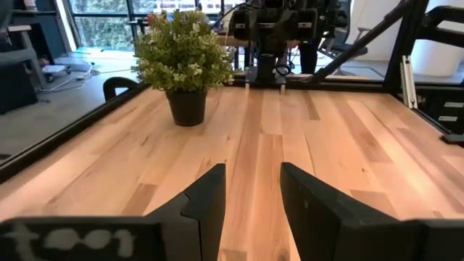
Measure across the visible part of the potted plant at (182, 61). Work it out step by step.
Actual span ≈ 14.0 cm
Opposite edges: (152, 87), (215, 35)
Apparent span = √((215 − 152)² + (87 − 35)²) = 82 px
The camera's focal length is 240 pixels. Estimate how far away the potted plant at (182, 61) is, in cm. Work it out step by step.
Depth = focal length × actual span / apparent span = 240 × 14.0 / 82 = 41.0 cm
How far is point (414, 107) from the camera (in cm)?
59.0
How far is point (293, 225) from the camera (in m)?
0.091
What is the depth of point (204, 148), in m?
0.416
